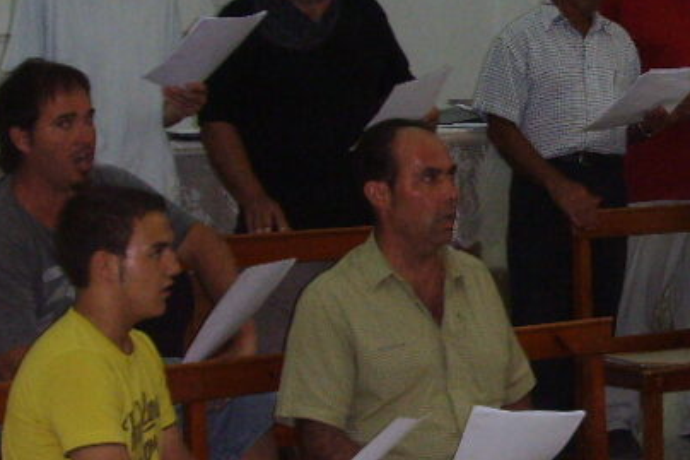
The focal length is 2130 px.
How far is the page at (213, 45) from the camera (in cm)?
548.7
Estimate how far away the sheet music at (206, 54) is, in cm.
548.7
